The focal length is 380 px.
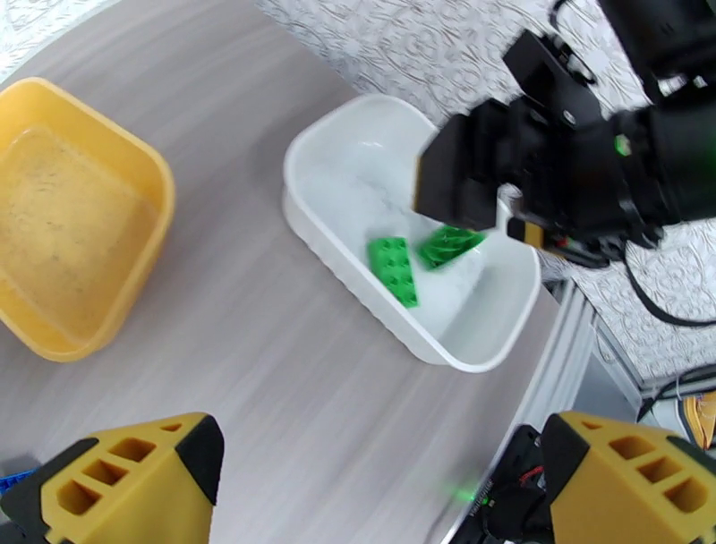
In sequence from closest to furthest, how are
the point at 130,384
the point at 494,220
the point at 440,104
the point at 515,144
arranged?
the point at 515,144 < the point at 494,220 < the point at 130,384 < the point at 440,104

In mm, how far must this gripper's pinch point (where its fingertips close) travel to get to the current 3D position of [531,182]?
124

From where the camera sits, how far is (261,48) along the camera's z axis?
36.6 cm

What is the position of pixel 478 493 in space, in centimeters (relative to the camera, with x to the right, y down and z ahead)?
(11.1, 23.3, 31.7)

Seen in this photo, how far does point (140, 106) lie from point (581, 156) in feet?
1.185

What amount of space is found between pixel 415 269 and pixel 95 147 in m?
0.310

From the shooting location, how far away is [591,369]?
17.32 inches

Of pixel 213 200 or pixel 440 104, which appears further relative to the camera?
pixel 440 104

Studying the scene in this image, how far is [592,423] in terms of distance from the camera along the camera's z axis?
0.077 meters

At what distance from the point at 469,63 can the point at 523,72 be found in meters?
0.197

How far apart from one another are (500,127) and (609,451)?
15.1 centimetres

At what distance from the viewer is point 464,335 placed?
356 millimetres

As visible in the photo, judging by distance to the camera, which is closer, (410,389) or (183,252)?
(183,252)

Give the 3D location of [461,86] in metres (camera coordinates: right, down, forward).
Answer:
(0.101, -0.194, 0.369)

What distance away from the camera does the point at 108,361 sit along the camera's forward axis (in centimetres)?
22.0

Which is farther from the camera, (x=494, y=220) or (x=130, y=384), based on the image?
(x=130, y=384)

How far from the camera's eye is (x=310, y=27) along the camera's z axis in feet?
1.316

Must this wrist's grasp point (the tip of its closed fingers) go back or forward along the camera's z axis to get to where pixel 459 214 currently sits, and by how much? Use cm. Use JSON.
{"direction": "forward", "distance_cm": 8.0}

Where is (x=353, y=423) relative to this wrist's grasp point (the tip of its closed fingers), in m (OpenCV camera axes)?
(-0.016, 0.083, 0.202)

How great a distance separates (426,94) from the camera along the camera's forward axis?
39.9 cm

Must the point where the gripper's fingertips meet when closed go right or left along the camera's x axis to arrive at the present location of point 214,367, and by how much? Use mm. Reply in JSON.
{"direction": "left", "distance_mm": 119}

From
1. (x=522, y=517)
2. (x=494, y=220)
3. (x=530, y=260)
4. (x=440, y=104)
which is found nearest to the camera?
(x=494, y=220)

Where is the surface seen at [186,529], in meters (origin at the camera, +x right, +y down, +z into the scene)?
(-0.045, 0.065, 0.065)

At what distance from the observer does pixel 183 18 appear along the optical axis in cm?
33.2

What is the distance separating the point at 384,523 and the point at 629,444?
0.923 ft

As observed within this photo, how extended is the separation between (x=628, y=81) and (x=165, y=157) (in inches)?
17.37

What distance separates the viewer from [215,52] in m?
0.338
